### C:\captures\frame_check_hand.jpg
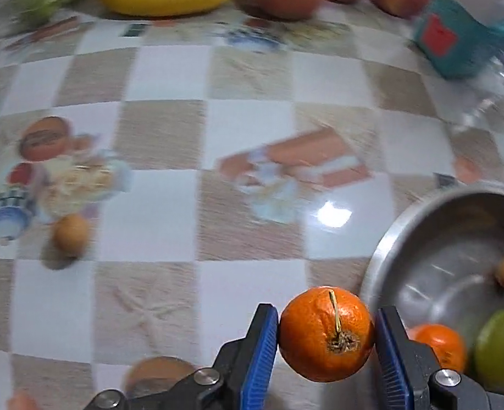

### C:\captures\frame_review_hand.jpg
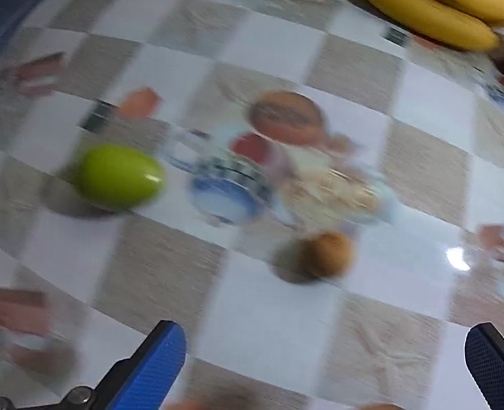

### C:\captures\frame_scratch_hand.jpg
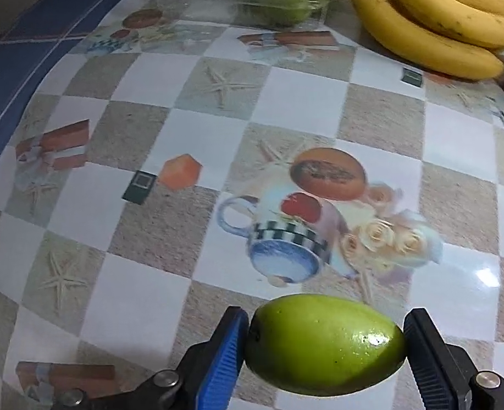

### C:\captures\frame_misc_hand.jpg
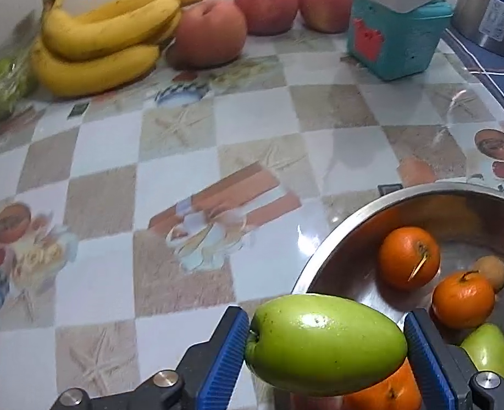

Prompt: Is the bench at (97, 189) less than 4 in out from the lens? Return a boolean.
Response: false

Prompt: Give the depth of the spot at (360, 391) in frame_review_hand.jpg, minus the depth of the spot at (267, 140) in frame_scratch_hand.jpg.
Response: -3.5 in

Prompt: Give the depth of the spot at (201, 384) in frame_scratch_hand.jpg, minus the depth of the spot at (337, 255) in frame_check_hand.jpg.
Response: -5.1 in

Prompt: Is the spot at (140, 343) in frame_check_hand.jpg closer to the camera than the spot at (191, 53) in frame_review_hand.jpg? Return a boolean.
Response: true

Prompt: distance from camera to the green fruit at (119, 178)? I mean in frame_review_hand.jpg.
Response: 6.7 in

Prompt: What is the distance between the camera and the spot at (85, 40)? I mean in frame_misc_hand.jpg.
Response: 11.3 in

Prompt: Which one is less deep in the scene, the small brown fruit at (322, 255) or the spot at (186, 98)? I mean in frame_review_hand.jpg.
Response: the small brown fruit at (322, 255)

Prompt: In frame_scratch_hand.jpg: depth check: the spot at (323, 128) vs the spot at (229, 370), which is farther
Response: the spot at (323, 128)

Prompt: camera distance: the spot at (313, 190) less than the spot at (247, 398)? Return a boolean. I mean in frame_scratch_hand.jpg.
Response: false

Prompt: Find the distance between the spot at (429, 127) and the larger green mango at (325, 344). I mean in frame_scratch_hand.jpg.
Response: 8.4 in

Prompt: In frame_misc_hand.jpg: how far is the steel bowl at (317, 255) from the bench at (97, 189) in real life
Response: 7.2 in

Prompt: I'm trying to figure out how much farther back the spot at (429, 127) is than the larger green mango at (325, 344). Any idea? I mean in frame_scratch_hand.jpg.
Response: 5.6 in

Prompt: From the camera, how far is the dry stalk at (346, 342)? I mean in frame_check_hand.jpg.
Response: 4.1 in

